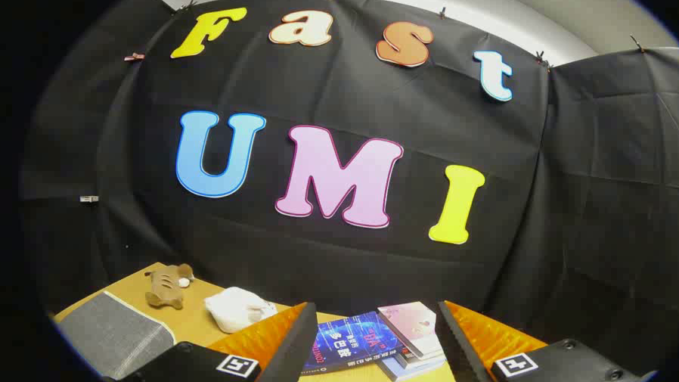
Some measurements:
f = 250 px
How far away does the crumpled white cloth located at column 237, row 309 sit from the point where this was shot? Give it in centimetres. 50.1 centimetres.
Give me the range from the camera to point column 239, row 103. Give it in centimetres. 74.5 centimetres.
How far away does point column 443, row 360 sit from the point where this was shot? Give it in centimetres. 41.1 centimetres.
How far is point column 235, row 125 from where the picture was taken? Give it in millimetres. 750 millimetres.
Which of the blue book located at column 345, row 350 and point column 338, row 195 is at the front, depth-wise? The blue book located at column 345, row 350.
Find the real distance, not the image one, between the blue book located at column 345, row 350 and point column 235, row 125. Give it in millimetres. 795 millimetres.
